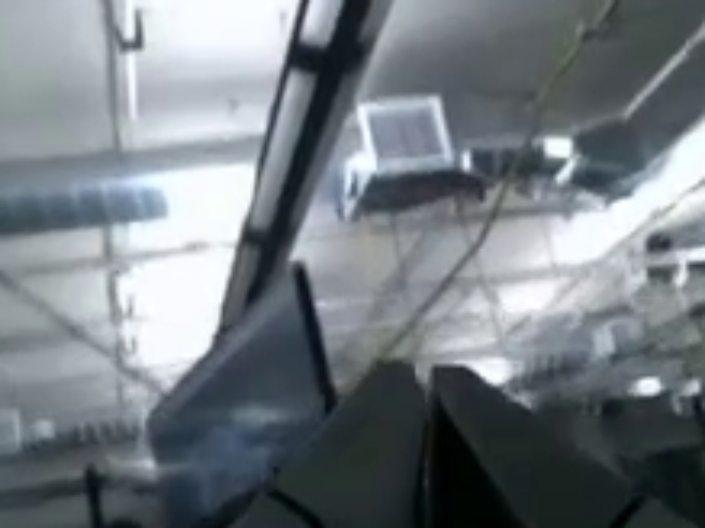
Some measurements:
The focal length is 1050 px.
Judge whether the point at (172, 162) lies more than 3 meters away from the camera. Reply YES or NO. YES
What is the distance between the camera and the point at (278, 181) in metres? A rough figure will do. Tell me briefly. Depth: 3.3 meters.
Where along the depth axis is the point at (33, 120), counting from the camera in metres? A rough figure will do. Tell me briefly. Estimated at 3.7 meters.
